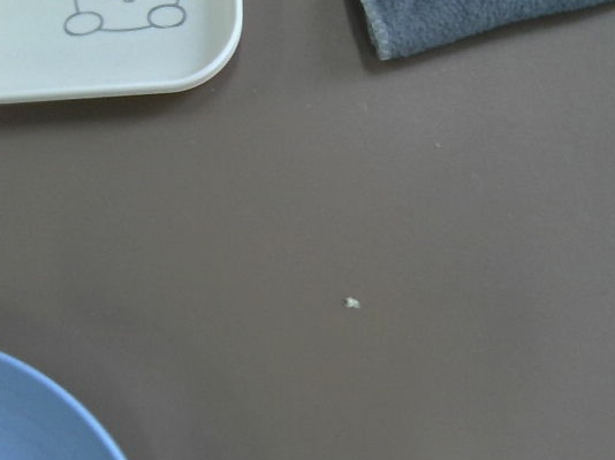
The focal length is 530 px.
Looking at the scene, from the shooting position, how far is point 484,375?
0.221 metres

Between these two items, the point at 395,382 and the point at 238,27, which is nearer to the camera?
the point at 395,382

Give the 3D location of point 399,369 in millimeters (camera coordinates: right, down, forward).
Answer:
(39, 59, 225)

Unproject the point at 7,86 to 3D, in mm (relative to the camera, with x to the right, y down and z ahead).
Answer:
(-145, -69, 258)

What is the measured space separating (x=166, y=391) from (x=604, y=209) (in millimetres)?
204

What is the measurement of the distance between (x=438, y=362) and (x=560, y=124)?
117 mm

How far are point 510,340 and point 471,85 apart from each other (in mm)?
114

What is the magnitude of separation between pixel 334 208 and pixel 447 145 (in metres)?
0.058

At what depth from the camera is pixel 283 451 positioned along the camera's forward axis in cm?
22.3

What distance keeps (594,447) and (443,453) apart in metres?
0.060

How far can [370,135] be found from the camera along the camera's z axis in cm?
24.2

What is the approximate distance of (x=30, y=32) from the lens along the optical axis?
0.862 ft

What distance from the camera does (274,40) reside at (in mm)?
253

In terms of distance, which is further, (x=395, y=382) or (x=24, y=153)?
(x=24, y=153)

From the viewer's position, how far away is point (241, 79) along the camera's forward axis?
25.2cm

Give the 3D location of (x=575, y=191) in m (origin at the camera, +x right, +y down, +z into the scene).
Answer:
(0.115, -0.017, 0.230)

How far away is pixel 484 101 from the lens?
24.0cm

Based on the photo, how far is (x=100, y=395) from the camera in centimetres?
23.3

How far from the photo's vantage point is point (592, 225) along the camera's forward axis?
22.7cm

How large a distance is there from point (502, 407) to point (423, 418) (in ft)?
0.108

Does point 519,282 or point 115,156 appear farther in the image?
point 115,156
